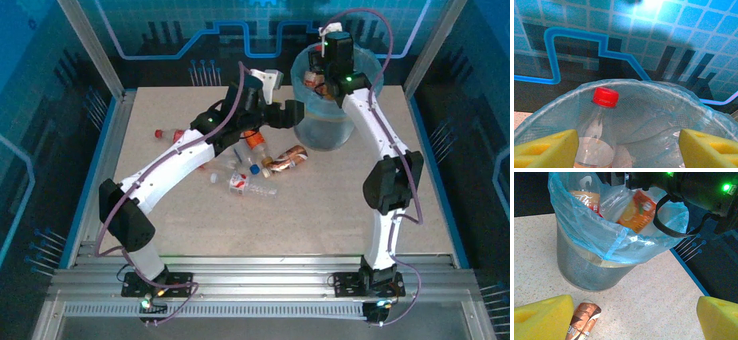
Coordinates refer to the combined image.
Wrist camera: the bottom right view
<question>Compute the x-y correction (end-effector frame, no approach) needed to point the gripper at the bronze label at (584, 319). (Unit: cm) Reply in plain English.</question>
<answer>The move is 10.8 centimetres left and 20.5 centimetres down.</answer>
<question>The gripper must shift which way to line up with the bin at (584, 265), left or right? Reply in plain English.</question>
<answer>Left for the bin at (584, 265).</answer>
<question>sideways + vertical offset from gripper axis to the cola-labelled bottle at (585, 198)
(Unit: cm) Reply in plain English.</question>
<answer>Move the gripper 9.3 centimetres left and 3.6 centimetres up.</answer>
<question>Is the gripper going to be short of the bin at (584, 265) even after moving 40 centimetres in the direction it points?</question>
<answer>no</answer>
